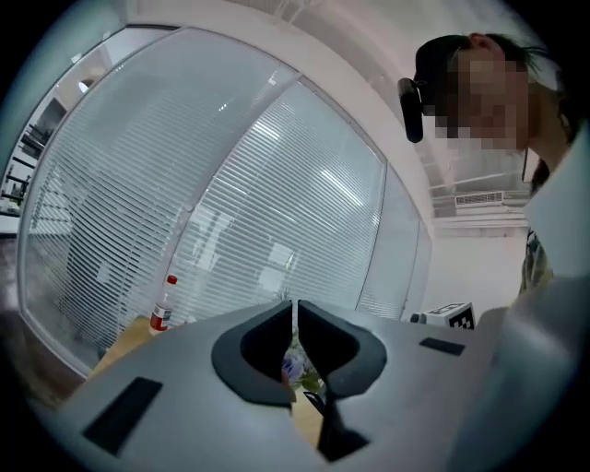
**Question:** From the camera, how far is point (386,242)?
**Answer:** 104.6 centimeters

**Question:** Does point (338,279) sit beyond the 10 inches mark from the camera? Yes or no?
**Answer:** yes

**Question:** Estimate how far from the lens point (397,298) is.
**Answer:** 118.8 centimeters

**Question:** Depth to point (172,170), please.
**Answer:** 40.7 centimeters

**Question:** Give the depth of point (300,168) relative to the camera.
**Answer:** 68.2 centimeters

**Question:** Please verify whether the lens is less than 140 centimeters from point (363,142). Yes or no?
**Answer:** yes

